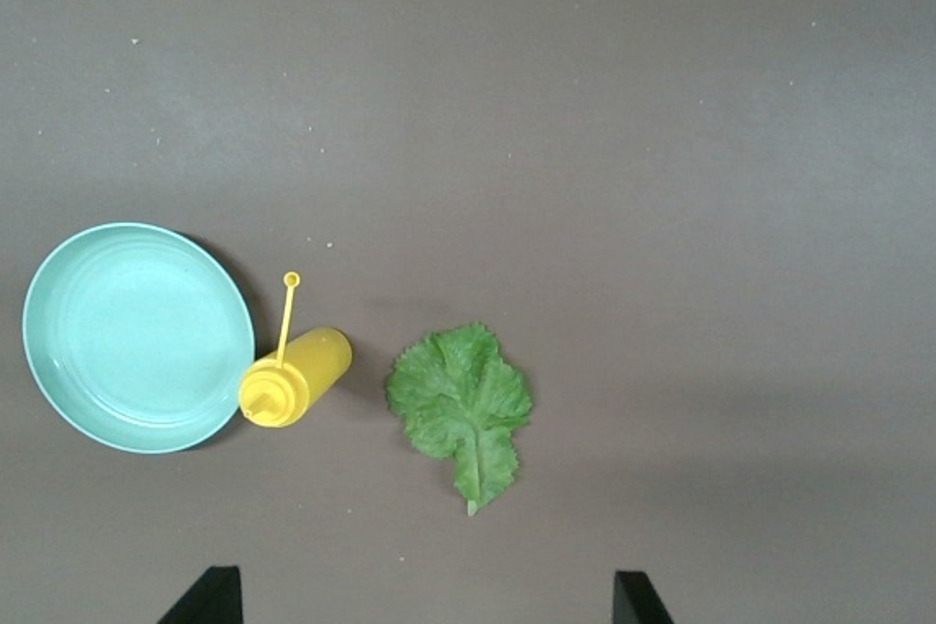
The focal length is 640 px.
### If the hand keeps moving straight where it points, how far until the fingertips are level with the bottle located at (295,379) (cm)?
25.2

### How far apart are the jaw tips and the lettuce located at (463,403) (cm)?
38.7

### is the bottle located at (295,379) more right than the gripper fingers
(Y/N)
N

